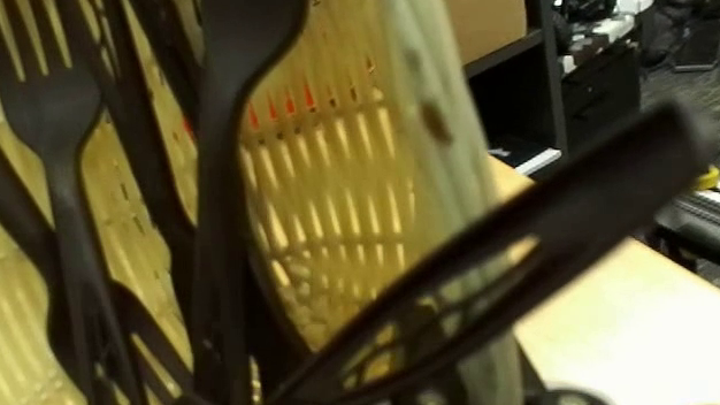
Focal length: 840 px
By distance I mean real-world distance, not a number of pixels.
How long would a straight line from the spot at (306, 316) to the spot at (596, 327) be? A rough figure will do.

307 mm

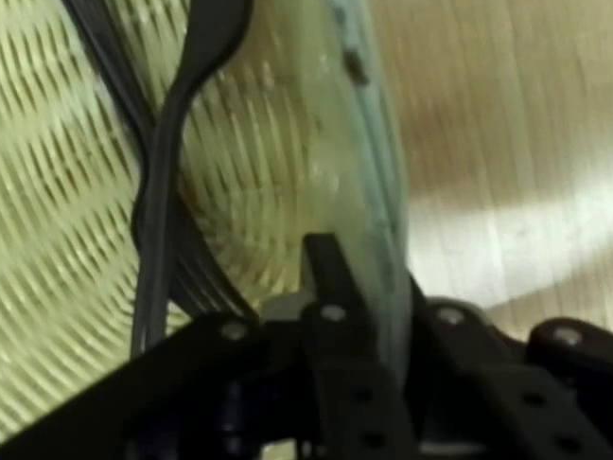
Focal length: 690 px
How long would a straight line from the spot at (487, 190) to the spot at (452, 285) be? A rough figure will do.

29 mm

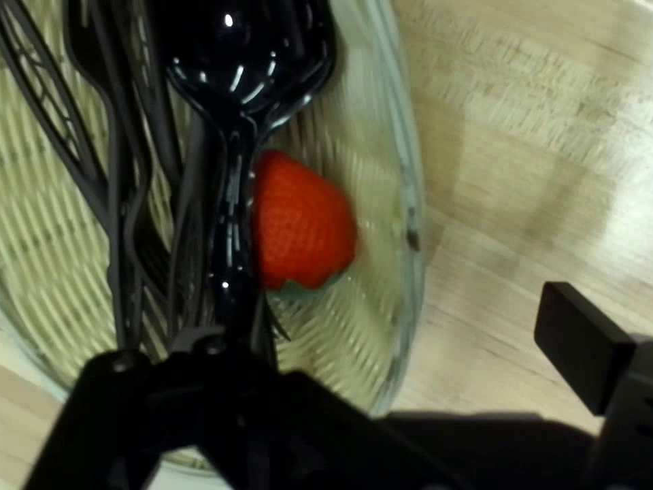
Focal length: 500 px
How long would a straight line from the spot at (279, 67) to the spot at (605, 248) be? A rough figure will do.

129 mm

